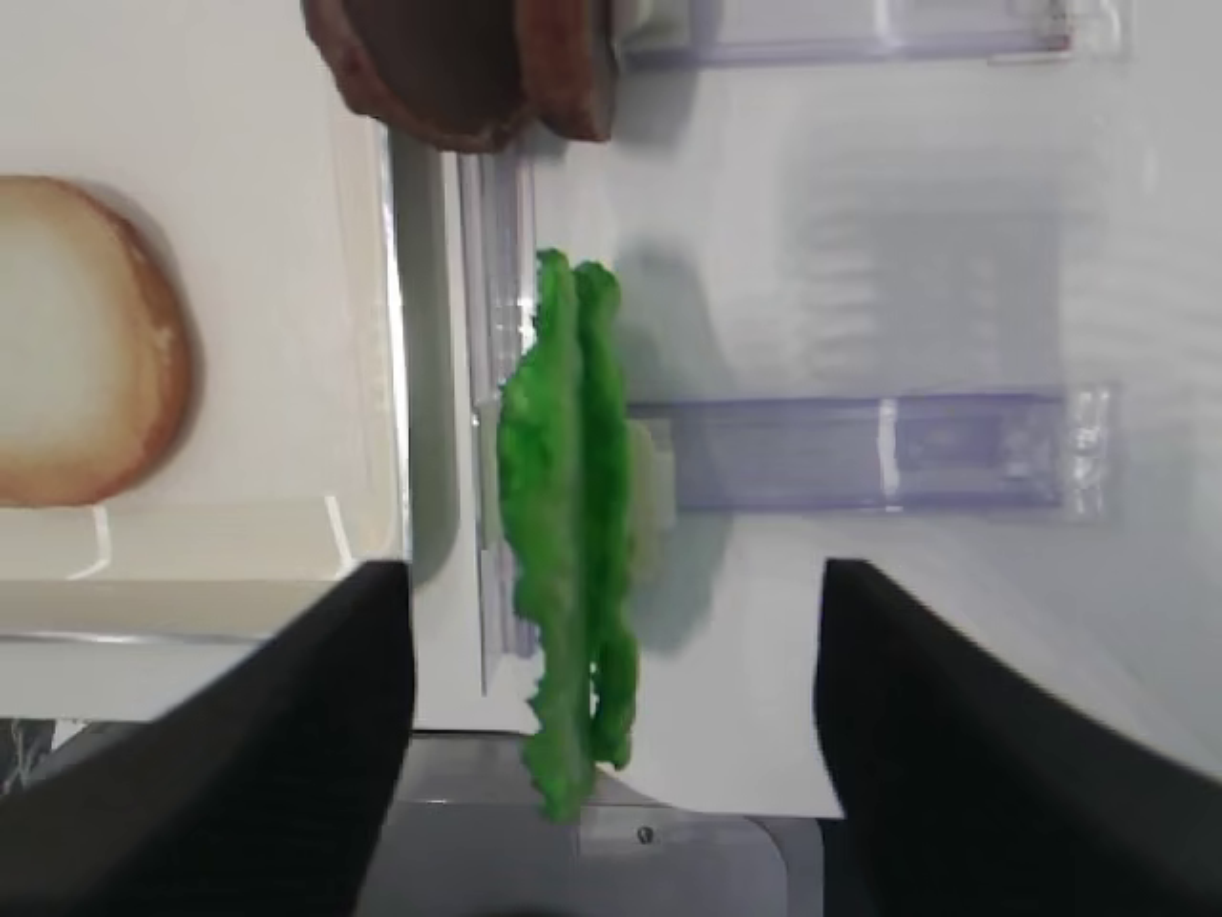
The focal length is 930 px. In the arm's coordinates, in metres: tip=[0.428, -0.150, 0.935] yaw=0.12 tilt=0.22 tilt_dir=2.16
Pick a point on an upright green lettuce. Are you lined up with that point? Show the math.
Upright green lettuce: pixel (569, 554)
Where the gripper would land: (642, 505)
Error right in the picture ≈ -0.011 m
Error up in the picture ≈ -0.003 m
Picture right, in the arm's axes = (cos(yaw), sin(yaw)) = (cos(0.12), sin(0.12)) = (0.993, 0.120)
Picture up, in the arm's axes = (-sin(yaw), cos(yaw)) = (-0.120, 0.993)
Move = error right × picture right + error up × picture up = -0.011 × (0.993, 0.120) + (-0.003) × (-0.120, 0.993) = (-0.011, -0.004) m
Target = tip + move = (0.428, -0.150) + (-0.011, -0.004) = (0.417, -0.154) m
Distance to move = √((-0.011)² + (-0.004)²) = 0.012 m
Lined up (within 0.02 m)? 0.012 < 0.02, so yes
